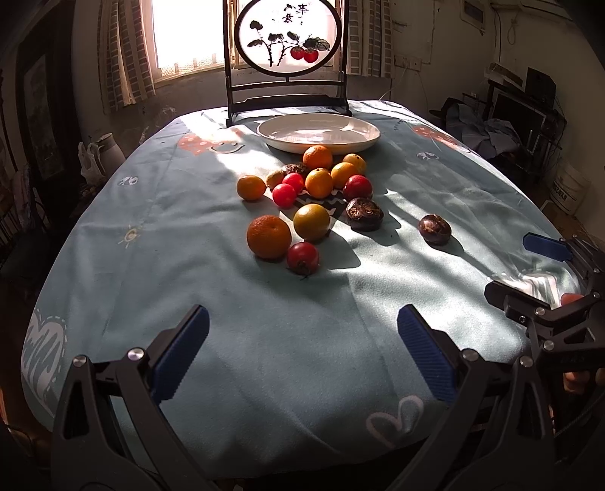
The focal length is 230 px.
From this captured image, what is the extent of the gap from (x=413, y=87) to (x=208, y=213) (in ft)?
4.862

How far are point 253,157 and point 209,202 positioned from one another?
0.145 m

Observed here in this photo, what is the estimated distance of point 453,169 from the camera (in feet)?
1.231

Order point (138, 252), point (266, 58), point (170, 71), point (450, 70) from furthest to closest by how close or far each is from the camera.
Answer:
point (450, 70), point (170, 71), point (266, 58), point (138, 252)

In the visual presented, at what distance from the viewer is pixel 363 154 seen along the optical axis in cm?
41.6

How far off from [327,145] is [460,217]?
0.769 feet

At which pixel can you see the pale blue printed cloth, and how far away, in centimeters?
(226, 313), 18.6 centimeters

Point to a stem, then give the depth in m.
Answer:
(306, 265), 0.208 m

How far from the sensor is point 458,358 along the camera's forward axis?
0.062m

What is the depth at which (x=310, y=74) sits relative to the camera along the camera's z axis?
3.419ft

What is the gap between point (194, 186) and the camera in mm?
335

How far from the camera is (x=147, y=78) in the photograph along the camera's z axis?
795 millimetres

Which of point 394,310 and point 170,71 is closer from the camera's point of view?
point 394,310

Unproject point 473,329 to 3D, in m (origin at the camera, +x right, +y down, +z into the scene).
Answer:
(0.150, 0.078, 0.152)

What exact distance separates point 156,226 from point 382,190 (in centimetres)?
32.5

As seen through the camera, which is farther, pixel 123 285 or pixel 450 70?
pixel 450 70

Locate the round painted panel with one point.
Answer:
(286, 36)

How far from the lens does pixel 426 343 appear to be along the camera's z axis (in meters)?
0.078

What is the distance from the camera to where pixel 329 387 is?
5.23 inches

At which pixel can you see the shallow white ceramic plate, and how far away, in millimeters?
[318,133], 488 millimeters

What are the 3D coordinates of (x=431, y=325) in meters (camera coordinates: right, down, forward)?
(0.110, 0.073, 0.166)
